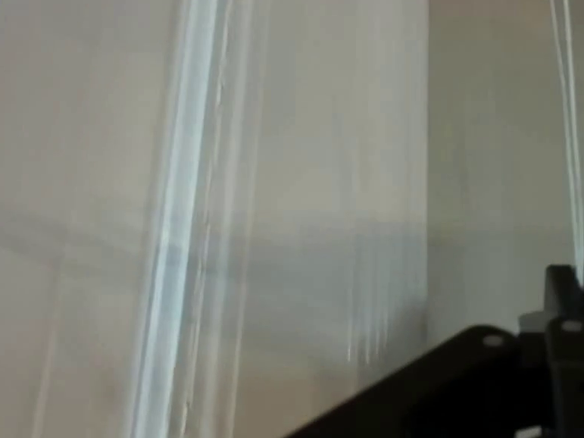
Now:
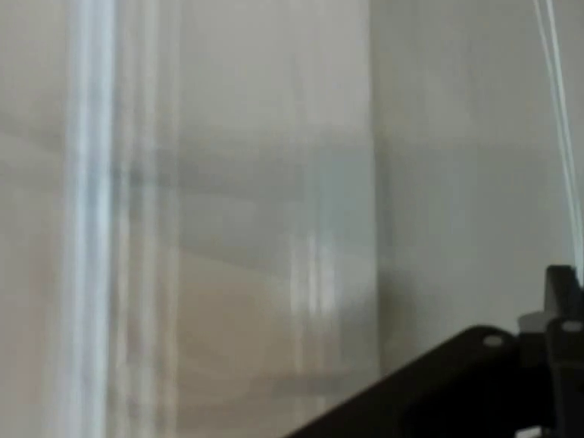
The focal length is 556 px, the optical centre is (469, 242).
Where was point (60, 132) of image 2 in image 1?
[127, 359]
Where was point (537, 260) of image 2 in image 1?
out of view
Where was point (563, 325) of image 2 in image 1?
on the gripper
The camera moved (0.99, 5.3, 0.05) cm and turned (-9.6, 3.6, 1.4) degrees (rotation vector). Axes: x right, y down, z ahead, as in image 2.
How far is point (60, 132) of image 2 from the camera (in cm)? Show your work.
Same point in image 1: (127, 359)
Lens distortion: small
Corrected for the turn = (127, 359) rotated by (9.6, -3.6, -1.4) degrees = (87, 276)
Shift in y = 276 - 132 = 144 px
Pixels from centre = 276 - 242 = 34 px
Depth = (focal length * move down - pixels from centre * move ahead) / shift = (556 * 5.3 - 34 * 0.05) / 144 = (2946.8 - 1.7) / 144 = 2945.1 / 144 = 20.5 cm
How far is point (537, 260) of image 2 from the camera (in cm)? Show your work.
Same point in image 1: out of view, so can't triangulate
Depth ≈ 39.7 cm
